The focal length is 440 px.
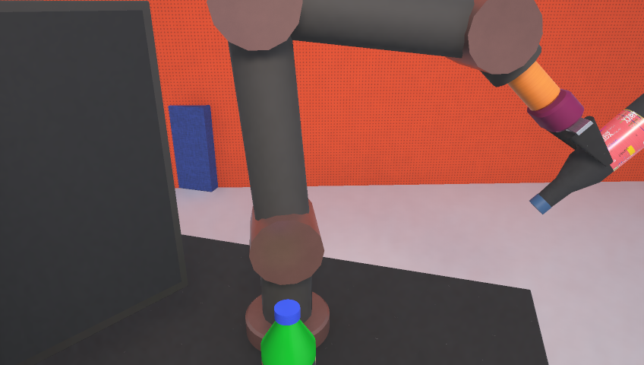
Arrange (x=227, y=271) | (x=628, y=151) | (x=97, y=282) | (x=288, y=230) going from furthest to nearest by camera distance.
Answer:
(x=227, y=271), (x=628, y=151), (x=288, y=230), (x=97, y=282)

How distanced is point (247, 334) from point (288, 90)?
0.388m

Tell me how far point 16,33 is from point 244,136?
10.45 inches

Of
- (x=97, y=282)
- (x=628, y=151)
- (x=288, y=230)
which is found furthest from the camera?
(x=628, y=151)

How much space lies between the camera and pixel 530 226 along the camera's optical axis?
7.625 feet

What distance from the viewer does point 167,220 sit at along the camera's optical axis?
53.9 centimetres

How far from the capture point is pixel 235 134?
268.0 centimetres

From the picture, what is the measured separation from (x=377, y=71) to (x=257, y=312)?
2099 millimetres

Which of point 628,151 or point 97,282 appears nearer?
point 97,282

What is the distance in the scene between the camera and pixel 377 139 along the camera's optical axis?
2731mm

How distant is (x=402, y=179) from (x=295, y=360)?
95.38 inches

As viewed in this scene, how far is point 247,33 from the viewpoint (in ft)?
1.604

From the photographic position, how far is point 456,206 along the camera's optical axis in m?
2.556

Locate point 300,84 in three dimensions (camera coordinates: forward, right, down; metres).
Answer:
(2.582, -0.128, -0.576)

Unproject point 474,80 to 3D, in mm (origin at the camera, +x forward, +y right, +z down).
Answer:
(2615, 910, -610)

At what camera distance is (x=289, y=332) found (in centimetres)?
49.7

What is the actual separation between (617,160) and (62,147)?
0.724 metres

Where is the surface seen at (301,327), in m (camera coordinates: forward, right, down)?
(0.507, -0.024, 0.168)

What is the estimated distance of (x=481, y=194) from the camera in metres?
2.718

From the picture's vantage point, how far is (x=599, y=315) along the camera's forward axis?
1.666 meters

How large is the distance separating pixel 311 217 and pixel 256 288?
264 mm

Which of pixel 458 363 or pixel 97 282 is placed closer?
pixel 97 282

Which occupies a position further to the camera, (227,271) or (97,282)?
(227,271)
